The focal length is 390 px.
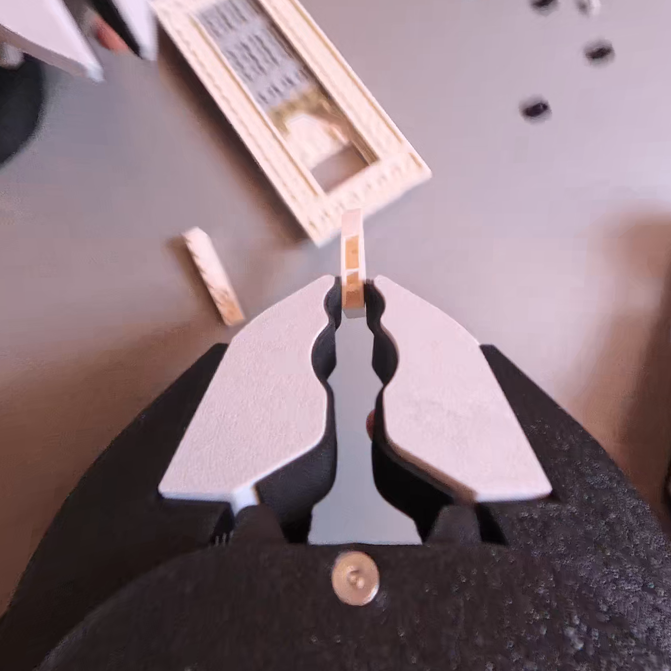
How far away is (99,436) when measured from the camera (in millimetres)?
186

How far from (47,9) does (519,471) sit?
0.173m

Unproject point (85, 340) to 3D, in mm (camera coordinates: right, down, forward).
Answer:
(-118, 1, 192)

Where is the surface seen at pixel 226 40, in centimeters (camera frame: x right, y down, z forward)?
(-5.6, -15.4, 19.4)

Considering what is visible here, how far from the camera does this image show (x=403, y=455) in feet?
0.232

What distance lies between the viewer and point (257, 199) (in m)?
0.194

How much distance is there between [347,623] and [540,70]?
24.9 cm

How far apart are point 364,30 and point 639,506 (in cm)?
24.2

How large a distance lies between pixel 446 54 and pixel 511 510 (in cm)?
22.6

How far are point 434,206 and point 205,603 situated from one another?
179mm

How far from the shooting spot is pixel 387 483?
7.6 cm

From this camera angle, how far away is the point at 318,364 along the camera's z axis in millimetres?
96

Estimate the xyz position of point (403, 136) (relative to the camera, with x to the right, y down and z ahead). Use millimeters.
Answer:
(33, -95, 177)

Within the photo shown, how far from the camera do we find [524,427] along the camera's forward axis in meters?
0.074

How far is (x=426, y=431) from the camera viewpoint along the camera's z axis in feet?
0.245

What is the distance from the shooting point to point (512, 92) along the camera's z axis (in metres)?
0.190

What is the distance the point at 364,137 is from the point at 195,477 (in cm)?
16.6

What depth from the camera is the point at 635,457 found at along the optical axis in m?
0.167
